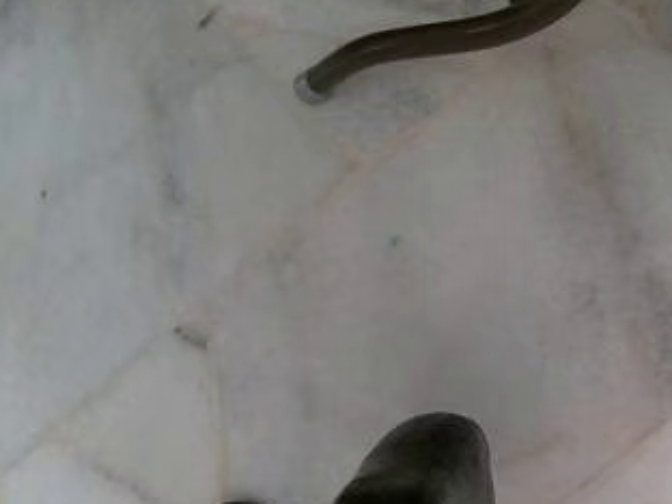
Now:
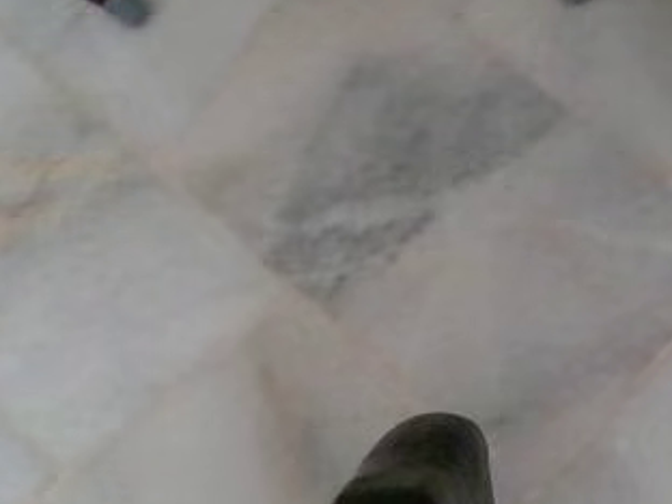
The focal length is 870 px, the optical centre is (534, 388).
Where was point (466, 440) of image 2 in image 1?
on the gripper
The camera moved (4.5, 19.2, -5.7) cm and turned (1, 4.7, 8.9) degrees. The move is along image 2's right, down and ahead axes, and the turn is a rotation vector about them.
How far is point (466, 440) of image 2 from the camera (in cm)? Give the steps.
Match in image 1: it moves with the camera, so can't triangulate
Depth by eye ≈ 9.5 cm
